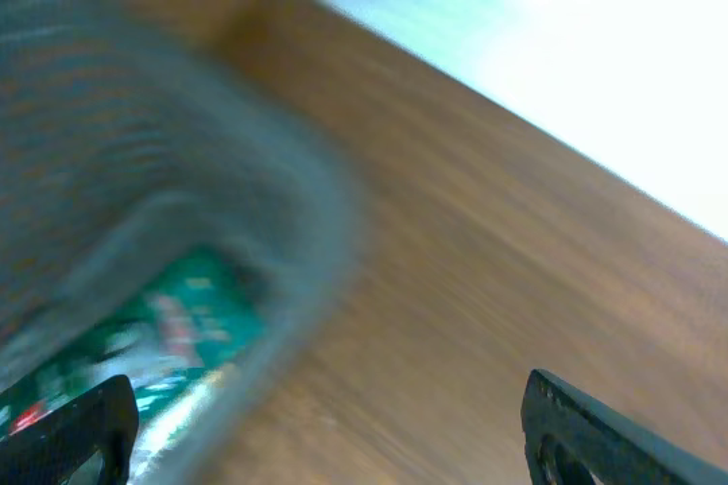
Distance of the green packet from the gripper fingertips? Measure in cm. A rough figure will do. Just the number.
37
